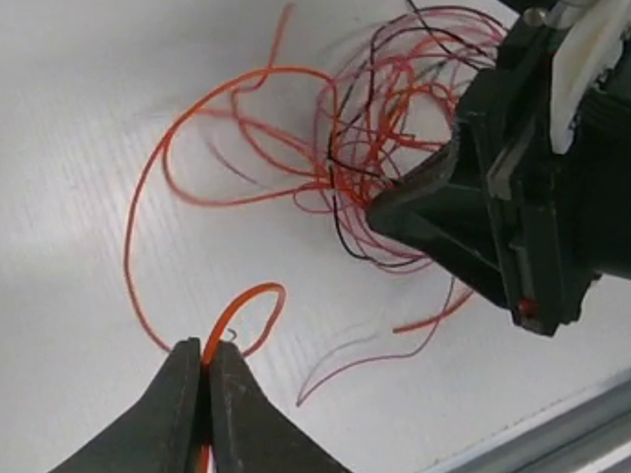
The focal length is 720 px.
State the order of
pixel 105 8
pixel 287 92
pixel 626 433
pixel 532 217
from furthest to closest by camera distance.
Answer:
pixel 626 433
pixel 287 92
pixel 105 8
pixel 532 217

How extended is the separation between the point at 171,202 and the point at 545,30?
0.169 m

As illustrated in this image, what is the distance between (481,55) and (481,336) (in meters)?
0.143

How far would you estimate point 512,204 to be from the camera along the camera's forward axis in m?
0.232

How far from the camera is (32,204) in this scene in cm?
28.6

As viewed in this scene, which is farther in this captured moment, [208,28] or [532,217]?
[208,28]

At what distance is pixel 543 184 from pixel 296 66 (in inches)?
5.96

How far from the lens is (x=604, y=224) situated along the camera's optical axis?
0.756ft

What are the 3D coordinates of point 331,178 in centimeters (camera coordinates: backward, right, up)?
(-34.6, 0.5, 2.7)

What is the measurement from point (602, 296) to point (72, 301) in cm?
29.3

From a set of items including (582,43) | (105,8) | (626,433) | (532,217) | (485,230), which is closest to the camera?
(582,43)

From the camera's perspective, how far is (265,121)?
1.085 feet

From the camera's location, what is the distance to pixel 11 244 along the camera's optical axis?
0.283m

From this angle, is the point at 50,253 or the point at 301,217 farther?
the point at 301,217

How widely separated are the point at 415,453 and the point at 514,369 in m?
0.072

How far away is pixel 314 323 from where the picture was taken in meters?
0.345

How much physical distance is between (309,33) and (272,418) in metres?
0.269

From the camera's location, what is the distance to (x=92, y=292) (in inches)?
11.71

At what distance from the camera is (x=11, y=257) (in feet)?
0.927

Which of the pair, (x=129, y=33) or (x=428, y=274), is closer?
(x=129, y=33)

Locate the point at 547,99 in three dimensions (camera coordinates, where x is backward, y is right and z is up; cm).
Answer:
(-21.3, 6.3, 3.8)

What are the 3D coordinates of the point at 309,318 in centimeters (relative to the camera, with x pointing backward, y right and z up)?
(-34.3, -0.5, -3.9)

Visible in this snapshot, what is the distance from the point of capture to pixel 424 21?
36.6cm
